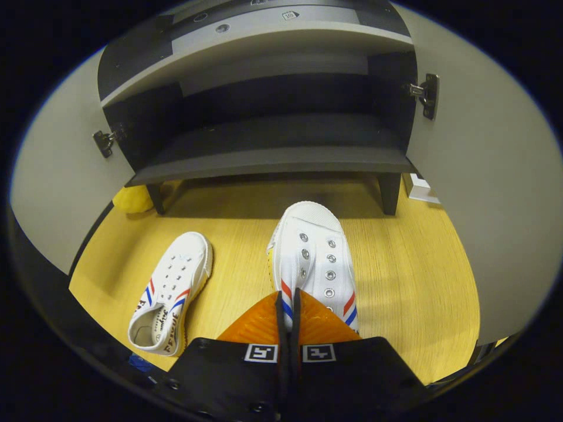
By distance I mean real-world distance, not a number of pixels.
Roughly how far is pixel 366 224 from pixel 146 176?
1.251 feet

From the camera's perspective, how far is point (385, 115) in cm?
25.8

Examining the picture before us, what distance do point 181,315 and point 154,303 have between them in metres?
0.042

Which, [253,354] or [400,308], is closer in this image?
[253,354]

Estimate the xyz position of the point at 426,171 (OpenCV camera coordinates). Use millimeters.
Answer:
(152, -49, 150)

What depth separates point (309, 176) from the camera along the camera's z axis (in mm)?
388

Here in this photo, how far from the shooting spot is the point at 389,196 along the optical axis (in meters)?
0.262

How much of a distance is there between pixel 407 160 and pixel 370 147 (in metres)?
0.053

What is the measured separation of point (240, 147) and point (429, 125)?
0.819ft

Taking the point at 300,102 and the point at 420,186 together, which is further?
the point at 300,102

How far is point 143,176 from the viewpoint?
0.861 feet

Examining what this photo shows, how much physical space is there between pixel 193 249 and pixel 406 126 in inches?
13.59

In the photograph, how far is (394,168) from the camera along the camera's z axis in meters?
0.189

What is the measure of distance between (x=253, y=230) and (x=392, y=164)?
230 mm

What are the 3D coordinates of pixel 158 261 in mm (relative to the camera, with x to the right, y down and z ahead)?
(-220, 100, 268)

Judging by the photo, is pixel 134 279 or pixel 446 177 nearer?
pixel 446 177

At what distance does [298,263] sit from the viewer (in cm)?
14.1

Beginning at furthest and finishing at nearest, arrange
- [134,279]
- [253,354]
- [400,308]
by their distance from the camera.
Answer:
[134,279] → [400,308] → [253,354]

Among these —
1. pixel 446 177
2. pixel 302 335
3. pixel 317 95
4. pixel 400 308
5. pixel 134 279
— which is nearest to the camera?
pixel 302 335

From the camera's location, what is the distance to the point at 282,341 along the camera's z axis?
0.072m

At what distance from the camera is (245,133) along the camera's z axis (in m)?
0.303

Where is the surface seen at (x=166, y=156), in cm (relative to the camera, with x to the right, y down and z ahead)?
(-22.3, -12.0, 29.9)

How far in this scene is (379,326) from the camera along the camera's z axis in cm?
15.9
